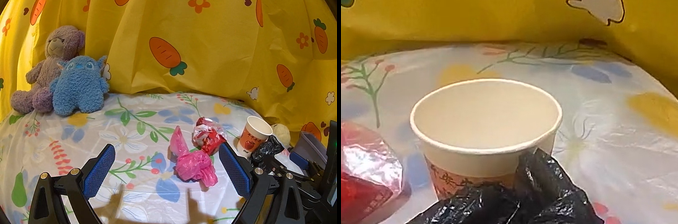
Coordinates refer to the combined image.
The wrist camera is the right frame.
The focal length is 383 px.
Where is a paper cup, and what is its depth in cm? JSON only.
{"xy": [486, 136], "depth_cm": 19.8}
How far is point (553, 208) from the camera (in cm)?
14.0
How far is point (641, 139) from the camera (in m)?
0.274
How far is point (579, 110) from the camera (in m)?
0.302
